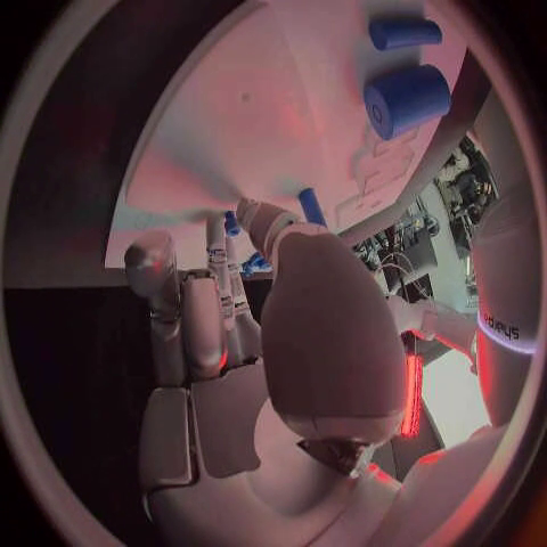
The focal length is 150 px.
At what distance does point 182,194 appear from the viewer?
0.088 metres

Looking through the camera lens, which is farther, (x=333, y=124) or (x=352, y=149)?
(x=352, y=149)

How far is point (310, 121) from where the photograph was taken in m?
0.080

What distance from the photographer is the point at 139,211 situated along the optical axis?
0.078 meters

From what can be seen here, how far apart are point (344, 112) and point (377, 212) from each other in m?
0.311

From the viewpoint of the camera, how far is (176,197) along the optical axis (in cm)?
8.7

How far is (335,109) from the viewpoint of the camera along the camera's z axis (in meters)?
0.075

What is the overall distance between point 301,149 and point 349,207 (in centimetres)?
16.2

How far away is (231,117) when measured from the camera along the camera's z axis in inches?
2.45

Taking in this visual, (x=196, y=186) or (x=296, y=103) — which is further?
(x=196, y=186)

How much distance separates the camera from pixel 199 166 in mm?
77

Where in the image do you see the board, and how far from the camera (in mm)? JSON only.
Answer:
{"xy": [263, 125], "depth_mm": 73}

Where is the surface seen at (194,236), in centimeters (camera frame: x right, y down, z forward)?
(-7.4, -2.9, 14.0)

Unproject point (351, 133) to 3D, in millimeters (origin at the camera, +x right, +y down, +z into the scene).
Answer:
(68, -92, 96)

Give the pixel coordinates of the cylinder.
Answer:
(406, 101)

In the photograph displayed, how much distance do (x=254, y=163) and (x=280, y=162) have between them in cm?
2.1

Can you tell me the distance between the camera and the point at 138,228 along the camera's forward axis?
0.090 m

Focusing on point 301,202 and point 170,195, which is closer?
point 170,195

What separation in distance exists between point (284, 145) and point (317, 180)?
62mm
